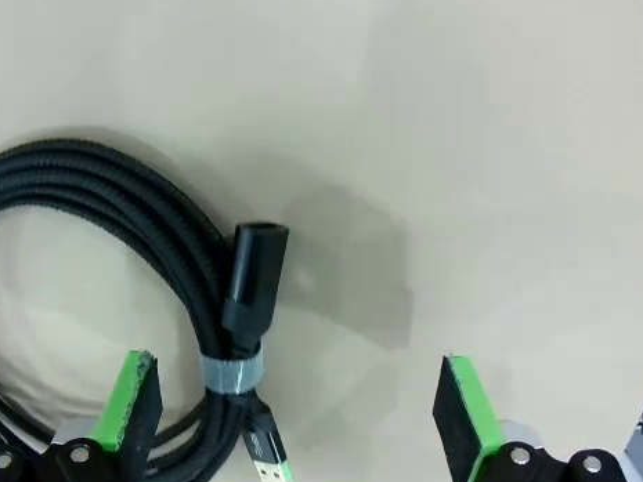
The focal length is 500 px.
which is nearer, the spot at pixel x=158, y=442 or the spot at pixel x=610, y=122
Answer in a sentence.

Of the spot at pixel x=158, y=442 and the spot at pixel x=610, y=122, the camera is closer to the spot at pixel x=610, y=122.

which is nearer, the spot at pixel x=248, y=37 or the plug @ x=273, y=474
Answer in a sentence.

Of the spot at pixel x=248, y=37 and the plug @ x=273, y=474, the camera is closer to the spot at pixel x=248, y=37.

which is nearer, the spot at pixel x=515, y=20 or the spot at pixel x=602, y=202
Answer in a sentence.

Of the spot at pixel x=515, y=20 and the spot at pixel x=602, y=202, the camera is closer to the spot at pixel x=515, y=20.

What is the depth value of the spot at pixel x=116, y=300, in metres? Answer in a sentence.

The distance from the camera to the spot at pixel x=116, y=300 is 0.155 m.

